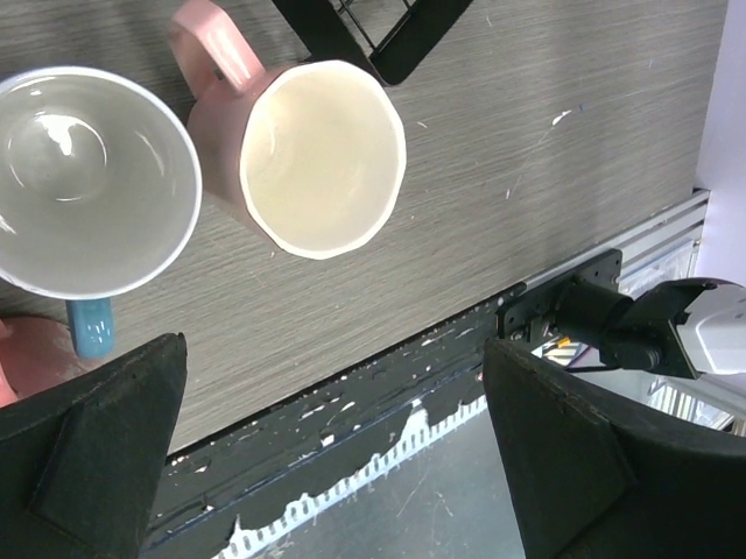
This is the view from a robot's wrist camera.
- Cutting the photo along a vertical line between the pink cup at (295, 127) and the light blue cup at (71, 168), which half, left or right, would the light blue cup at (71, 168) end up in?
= left
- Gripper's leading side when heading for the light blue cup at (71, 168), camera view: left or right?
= left
